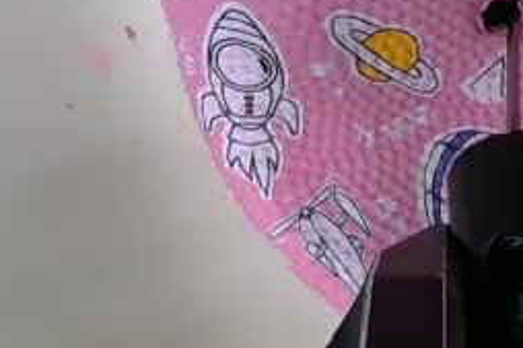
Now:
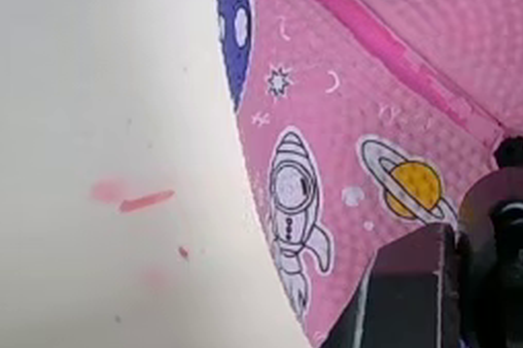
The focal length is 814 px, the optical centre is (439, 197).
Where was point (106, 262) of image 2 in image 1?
[47, 43]
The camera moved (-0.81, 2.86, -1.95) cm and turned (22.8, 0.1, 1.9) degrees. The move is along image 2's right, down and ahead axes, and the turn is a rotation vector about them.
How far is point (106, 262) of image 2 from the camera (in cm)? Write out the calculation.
In image 1: (47, 43)
Lens distortion: small
With the camera's turn undone = (47, 43) rotated by (-22.8, -0.1, -1.9) degrees = (43, 385)
Disparity in y = 385 - 262 = 123 px
Pixels from centre = 385 - 197 = 188 px
Depth = (focal length * move down - pixels from centre * move ahead) / disparity = (814 * 2.86 - 188 * (-1.95)) / 123 = (2328.04 - (-366.6)) / 123 = 2694.64 / 123 = 21.9 cm
